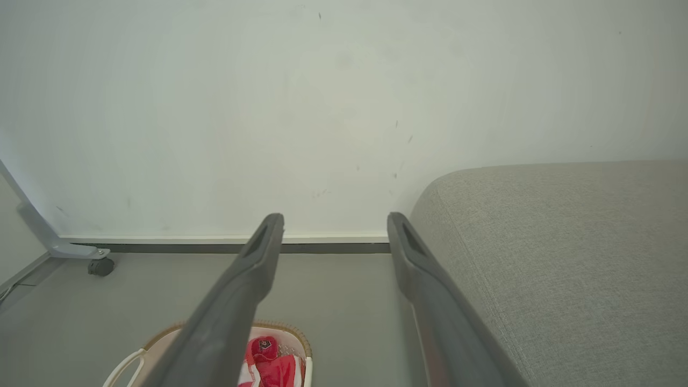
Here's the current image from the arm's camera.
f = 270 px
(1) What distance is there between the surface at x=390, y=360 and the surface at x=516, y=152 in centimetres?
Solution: About 51.7 cm
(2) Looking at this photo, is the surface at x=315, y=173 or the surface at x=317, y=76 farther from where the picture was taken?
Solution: The surface at x=315, y=173
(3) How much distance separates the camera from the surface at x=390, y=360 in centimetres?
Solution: About 51.6 cm
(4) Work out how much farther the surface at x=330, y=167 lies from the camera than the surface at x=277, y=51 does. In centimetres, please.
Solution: About 12.1 cm
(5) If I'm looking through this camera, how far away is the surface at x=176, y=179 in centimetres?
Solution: About 68.1 cm
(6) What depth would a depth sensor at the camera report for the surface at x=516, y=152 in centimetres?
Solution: About 57.0 cm
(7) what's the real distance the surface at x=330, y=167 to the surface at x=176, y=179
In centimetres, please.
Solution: About 41.2 cm
